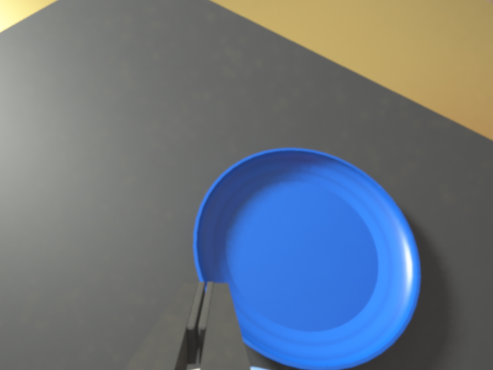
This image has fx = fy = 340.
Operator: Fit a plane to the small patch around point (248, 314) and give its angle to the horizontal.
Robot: Approximately 23 deg
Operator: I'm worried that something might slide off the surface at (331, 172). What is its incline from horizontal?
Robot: Approximately 31 deg
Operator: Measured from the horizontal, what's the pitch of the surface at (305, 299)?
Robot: Approximately 0 deg
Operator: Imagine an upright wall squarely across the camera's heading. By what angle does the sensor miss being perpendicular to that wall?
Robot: Approximately 31 deg
